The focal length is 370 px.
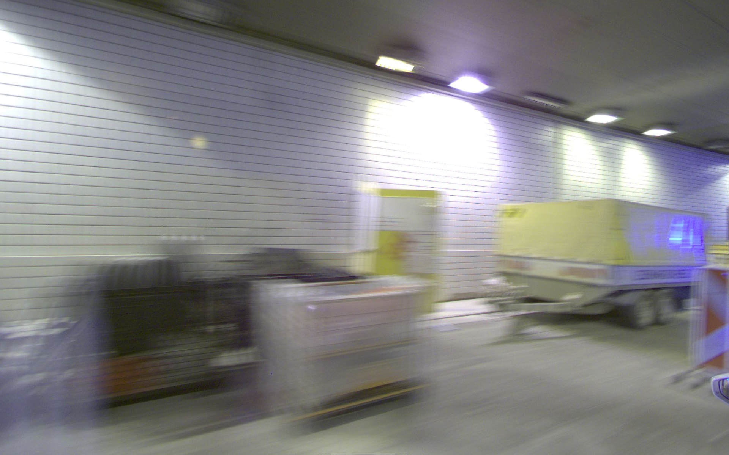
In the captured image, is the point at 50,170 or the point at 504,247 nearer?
the point at 50,170

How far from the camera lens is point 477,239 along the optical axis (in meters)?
8.35

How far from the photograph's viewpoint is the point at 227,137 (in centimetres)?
577

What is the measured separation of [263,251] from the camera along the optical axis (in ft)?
18.3

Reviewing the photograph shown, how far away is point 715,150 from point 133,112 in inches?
723

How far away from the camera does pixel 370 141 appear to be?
6970 millimetres

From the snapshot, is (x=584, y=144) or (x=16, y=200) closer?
(x=16, y=200)

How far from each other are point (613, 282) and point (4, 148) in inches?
317

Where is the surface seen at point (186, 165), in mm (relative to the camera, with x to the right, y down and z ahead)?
(-2656, -910, 5492)

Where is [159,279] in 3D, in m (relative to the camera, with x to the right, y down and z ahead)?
(-1.78, 0.40, 3.20)

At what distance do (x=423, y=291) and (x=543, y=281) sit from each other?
2.00 meters

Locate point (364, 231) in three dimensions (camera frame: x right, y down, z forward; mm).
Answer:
(-46, 30, 6754)

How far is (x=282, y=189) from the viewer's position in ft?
20.3

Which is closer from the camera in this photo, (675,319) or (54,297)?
(54,297)

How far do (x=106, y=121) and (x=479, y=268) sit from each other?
7.18 metres

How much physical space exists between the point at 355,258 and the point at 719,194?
611 inches

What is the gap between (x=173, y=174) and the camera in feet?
17.8

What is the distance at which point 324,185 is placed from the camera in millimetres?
6589

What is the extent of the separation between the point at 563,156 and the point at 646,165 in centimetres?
405

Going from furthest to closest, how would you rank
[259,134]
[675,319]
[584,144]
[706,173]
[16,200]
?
1. [706,173]
2. [584,144]
3. [675,319]
4. [259,134]
5. [16,200]

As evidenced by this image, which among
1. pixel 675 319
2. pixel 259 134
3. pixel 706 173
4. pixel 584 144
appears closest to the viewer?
pixel 259 134

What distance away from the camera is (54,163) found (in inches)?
187

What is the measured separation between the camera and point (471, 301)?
7.59 meters
